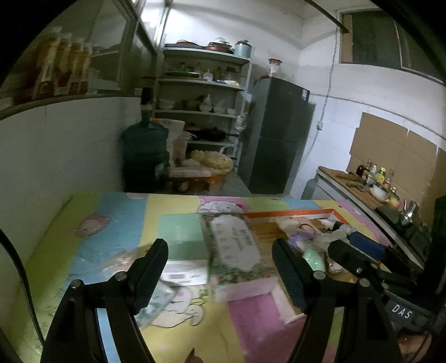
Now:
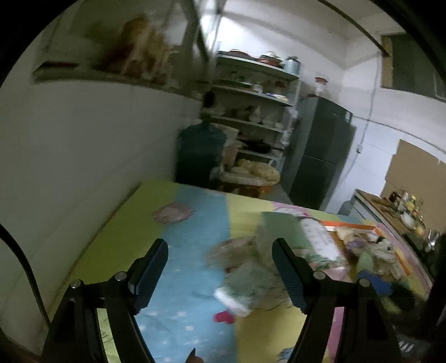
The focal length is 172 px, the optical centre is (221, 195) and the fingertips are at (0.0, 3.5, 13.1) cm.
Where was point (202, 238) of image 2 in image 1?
[113, 249]
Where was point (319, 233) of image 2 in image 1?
[234, 234]
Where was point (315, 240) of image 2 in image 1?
[225, 245]
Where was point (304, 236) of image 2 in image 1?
[212, 240]
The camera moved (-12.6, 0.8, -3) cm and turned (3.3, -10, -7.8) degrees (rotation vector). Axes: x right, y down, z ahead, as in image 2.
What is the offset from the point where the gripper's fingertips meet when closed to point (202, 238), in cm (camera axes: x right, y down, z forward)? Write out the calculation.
Match in image 1: (113, 249)
Lens distortion: too large to triangulate
Depth by eye ≈ 30.4 cm
Right of the camera ≈ -3.4 cm
Down from the camera ≈ 7.9 cm
Offset = (right, down, depth) - fingertips = (-3.4, 7.9, 30.4) - (0.0, 3.5, 13.1) = (-3.4, 4.4, 17.3) cm
Is that point where the fingertips would close? no
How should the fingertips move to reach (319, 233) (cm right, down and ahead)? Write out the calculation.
Match in image 1: (234, 234)
Lens distortion: too large to triangulate
Depth by eye ≈ 27.2 cm
Right of the camera ≈ 18.0 cm
Down from the camera ≈ 7.0 cm
Offset = (right, down, depth) - fingertips = (18.0, 7.0, 27.2) - (0.0, 3.5, 13.1) = (18.0, 3.5, 14.1) cm
Is that point where the fingertips would close? no
